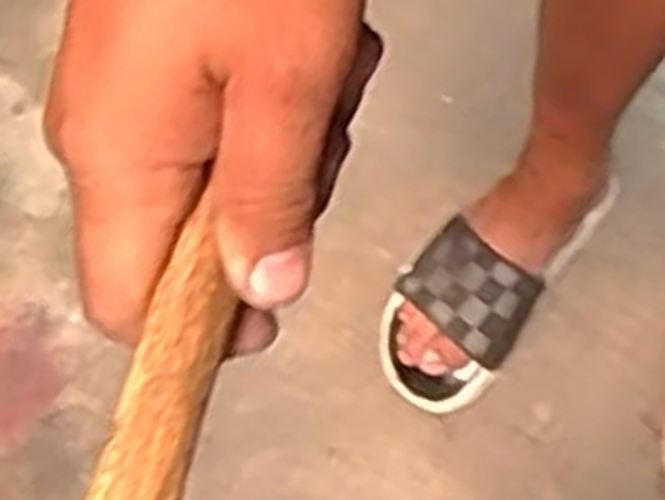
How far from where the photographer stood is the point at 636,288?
1184 millimetres

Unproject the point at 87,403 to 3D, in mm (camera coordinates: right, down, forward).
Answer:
(-220, 138, 1158)

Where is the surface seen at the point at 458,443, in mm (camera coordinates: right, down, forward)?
(106, 166, 1144)

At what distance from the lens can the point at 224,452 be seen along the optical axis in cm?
116.6

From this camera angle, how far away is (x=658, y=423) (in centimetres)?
113.3

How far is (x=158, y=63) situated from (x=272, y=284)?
0.217ft

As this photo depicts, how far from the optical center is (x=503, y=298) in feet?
3.655

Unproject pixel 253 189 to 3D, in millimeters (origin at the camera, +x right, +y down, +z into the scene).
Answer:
(-19, -15, 315)

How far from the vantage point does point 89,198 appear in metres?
0.316

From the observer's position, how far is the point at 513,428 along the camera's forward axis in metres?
1.153

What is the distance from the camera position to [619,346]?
1169 mm

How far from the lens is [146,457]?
31.1 cm

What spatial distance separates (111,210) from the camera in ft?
1.037

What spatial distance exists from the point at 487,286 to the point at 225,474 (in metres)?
0.282

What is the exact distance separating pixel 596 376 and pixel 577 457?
0.074 metres
